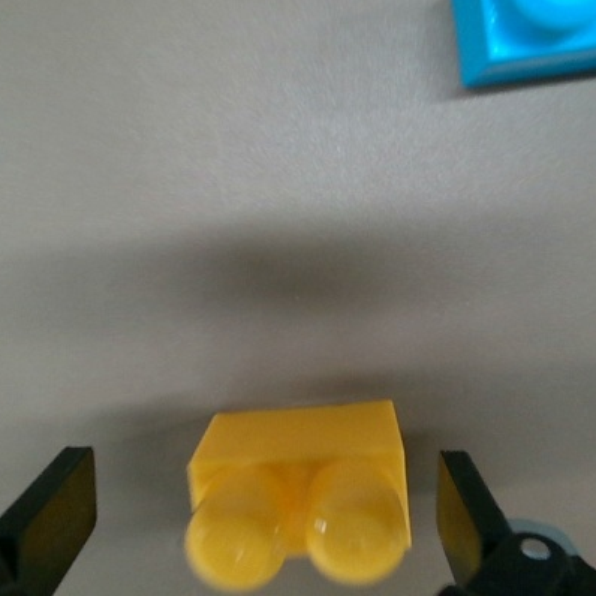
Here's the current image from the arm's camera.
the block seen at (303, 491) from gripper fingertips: 1.2 centimeters
